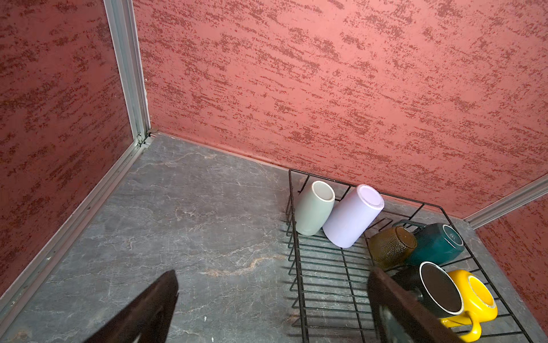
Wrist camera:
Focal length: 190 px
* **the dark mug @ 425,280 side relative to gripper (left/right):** right
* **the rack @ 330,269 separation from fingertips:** 39.5 centimetres
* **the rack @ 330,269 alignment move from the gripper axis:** 13.4 centimetres to the right; 29.2 centimetres down
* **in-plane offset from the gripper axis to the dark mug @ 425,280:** 27.5 centimetres to the right; 22.8 centimetres down
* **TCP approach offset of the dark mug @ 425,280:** 15.8 centimetres
